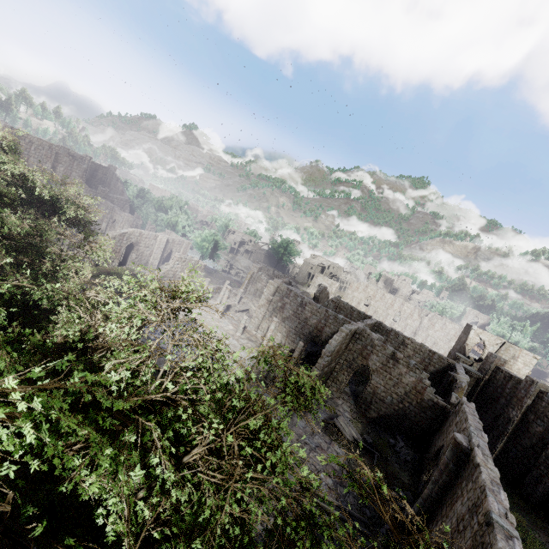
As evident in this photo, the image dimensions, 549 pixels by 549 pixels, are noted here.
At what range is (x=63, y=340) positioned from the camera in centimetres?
559

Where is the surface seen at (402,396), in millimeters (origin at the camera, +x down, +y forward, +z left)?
(10555, 23703, -11074)

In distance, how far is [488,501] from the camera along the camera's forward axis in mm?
9164

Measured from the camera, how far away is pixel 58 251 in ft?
35.9

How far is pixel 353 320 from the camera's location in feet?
118

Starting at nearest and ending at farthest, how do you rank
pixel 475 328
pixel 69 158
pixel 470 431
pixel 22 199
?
1. pixel 470 431
2. pixel 22 199
3. pixel 475 328
4. pixel 69 158

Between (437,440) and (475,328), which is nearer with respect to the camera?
(437,440)

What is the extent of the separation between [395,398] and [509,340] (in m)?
65.5

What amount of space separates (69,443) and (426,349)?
1368 inches

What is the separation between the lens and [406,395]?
77.4 ft

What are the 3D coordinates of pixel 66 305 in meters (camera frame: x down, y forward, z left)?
(0.91, 7.96, 6.04)

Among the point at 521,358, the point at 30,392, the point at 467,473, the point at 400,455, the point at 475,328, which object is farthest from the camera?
the point at 475,328

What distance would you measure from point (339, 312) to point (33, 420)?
3659cm

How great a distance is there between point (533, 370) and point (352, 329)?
77.7m

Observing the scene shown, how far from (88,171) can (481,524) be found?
236 ft

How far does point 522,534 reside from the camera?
17.8 m

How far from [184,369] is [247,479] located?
89.1 inches

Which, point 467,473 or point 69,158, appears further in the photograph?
point 69,158

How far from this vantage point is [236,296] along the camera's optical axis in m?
42.3

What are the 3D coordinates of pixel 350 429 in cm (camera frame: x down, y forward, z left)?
(1188, 2106, -583)

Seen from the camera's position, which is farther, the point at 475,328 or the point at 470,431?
the point at 475,328

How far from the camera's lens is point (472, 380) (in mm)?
29406

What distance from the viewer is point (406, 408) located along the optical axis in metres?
23.5
